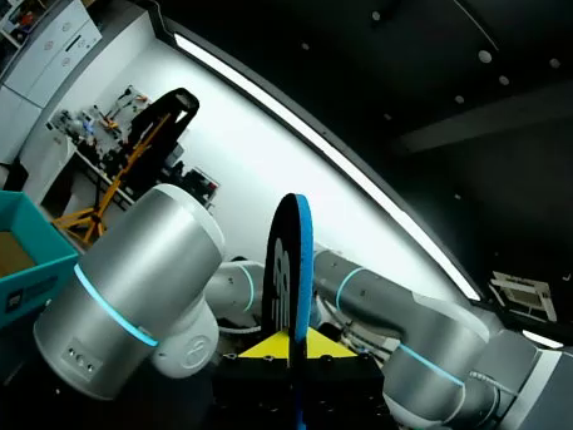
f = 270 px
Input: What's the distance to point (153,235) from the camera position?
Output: ~18.1 centimeters
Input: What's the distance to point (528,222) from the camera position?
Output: ~226.7 centimeters
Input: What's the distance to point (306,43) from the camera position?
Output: ~263.9 centimeters
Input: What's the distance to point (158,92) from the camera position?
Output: ~284.9 centimeters
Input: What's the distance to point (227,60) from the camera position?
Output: ~262.5 centimeters
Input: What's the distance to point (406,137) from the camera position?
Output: ~262.2 centimeters
